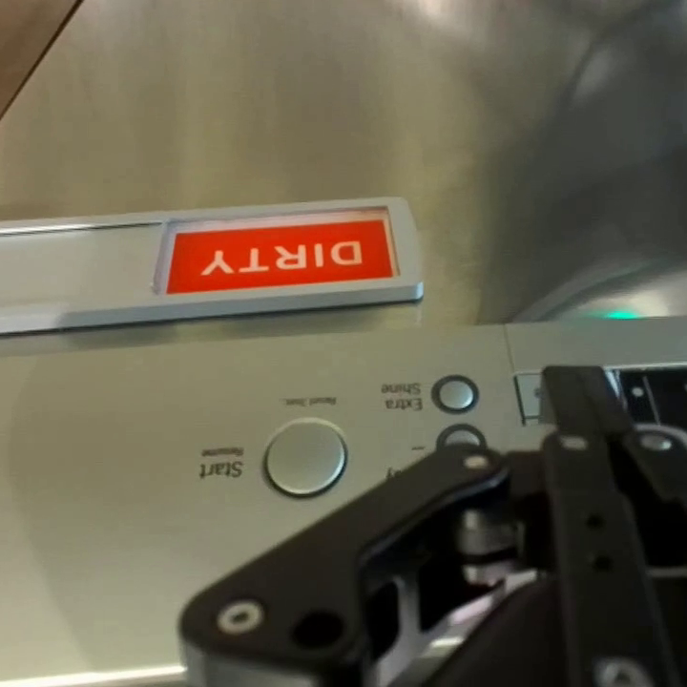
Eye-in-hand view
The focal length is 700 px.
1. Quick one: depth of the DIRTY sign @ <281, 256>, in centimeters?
Around 23.7 centimeters
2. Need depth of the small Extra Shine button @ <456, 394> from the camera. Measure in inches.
Around 7.6 inches
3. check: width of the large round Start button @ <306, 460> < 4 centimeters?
Yes
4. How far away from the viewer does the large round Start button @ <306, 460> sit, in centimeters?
Around 17.9 centimeters
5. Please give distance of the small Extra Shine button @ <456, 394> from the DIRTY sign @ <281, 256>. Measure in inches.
Around 3.4 inches
